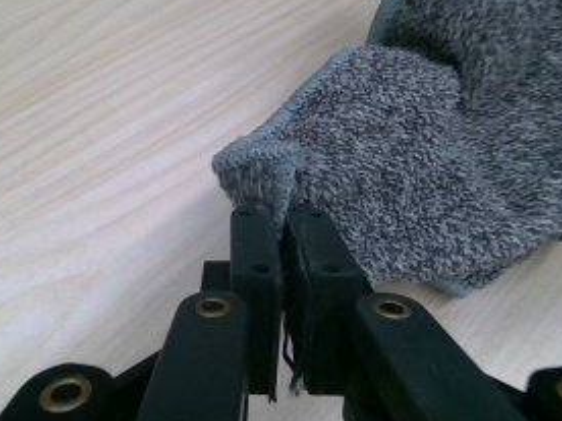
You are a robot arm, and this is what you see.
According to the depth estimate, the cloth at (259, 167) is 10 centimetres from the camera.
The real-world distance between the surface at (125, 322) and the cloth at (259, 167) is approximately 8 centimetres.
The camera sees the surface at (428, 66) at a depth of 13 centimetres.
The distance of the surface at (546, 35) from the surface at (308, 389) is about 12 centimetres.
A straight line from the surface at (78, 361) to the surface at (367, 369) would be 10 centimetres long.
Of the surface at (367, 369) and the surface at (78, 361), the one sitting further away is the surface at (78, 361).
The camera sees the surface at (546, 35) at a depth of 14 centimetres.
